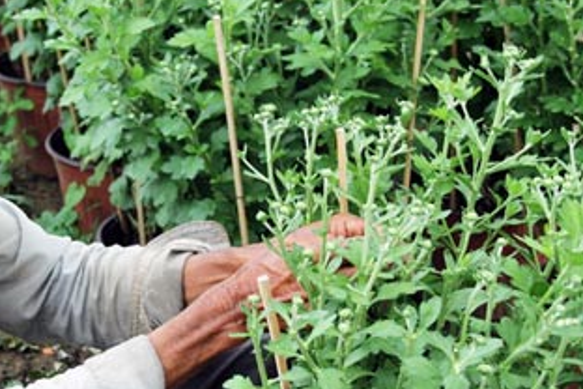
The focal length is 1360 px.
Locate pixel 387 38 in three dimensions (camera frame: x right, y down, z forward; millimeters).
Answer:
(257, -417, 3694)

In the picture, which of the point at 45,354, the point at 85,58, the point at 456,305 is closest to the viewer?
the point at 456,305

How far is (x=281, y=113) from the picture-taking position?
11.8 feet

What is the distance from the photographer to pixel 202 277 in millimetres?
2967

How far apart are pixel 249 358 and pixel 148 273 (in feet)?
1.02

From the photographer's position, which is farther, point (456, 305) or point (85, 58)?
point (85, 58)

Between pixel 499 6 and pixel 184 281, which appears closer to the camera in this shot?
pixel 184 281

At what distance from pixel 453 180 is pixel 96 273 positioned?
867 mm

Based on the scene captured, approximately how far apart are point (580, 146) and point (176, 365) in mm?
1760

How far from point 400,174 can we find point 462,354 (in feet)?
6.34

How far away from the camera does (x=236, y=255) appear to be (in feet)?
9.56

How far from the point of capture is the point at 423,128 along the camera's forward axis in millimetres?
3937

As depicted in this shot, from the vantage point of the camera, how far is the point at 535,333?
2.23 meters

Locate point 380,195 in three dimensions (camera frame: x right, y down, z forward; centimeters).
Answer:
(18, 0, 271)

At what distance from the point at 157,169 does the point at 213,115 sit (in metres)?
0.23

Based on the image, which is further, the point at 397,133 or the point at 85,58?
the point at 85,58

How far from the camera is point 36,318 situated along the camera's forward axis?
10.4 ft

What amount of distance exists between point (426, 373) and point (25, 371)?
2650 mm

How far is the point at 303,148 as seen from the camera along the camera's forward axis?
3531 millimetres

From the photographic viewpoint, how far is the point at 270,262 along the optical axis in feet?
8.69

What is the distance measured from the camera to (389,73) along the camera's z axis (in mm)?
3617

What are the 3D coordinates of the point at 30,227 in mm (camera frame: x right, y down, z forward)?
(-603, 75, 3124)

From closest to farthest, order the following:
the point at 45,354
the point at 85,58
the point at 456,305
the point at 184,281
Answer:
1. the point at 456,305
2. the point at 184,281
3. the point at 85,58
4. the point at 45,354
